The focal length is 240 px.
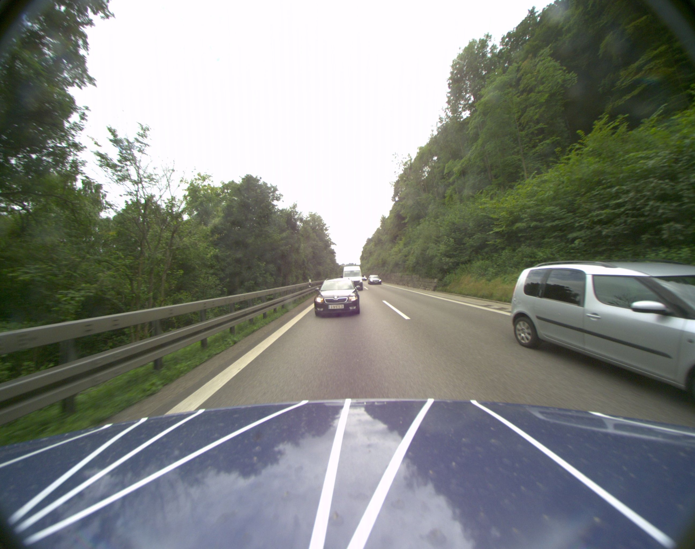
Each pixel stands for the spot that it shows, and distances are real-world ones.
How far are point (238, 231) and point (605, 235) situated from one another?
69.3 feet

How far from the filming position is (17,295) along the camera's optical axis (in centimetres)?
818

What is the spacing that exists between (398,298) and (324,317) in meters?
7.09

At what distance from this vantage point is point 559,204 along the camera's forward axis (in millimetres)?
11777

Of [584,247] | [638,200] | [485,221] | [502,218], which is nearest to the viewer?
[638,200]

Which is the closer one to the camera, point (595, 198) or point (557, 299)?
point (557, 299)

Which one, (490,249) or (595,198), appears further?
(490,249)

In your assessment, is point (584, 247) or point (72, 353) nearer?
point (72, 353)

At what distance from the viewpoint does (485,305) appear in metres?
5.95

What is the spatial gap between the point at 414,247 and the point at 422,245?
20.1 ft

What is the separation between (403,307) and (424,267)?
1473 centimetres

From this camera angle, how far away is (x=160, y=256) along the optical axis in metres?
11.7

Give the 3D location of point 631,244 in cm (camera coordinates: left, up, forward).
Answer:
(-1073, 126, 926)

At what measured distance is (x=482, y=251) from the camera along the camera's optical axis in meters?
18.2

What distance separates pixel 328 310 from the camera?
884cm

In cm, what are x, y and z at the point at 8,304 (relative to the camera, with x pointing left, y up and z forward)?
(1213, -96, 869)

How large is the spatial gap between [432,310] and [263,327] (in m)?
6.75

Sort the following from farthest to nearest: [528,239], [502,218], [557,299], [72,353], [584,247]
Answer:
[502,218]
[528,239]
[584,247]
[557,299]
[72,353]

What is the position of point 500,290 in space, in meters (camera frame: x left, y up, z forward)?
(-3.78, -0.33, 6.08)

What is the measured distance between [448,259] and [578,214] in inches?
314

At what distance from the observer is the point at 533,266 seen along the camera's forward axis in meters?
12.6

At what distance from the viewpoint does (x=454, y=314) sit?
927 cm

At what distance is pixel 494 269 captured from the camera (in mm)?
15338
